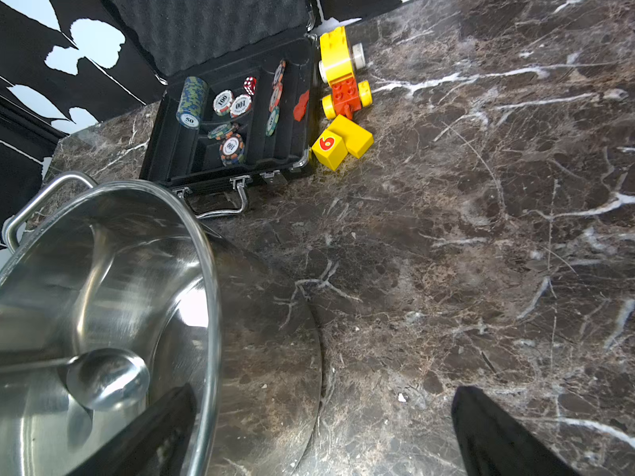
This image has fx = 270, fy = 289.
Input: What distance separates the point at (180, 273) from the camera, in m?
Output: 0.320 m.
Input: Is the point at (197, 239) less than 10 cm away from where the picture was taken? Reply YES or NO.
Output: NO.
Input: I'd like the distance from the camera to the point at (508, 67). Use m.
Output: 0.298 m.
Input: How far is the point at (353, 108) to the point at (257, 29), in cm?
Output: 19.6 cm.
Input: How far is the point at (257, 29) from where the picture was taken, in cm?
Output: 39.8 cm.
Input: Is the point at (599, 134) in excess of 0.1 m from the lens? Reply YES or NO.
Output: YES.
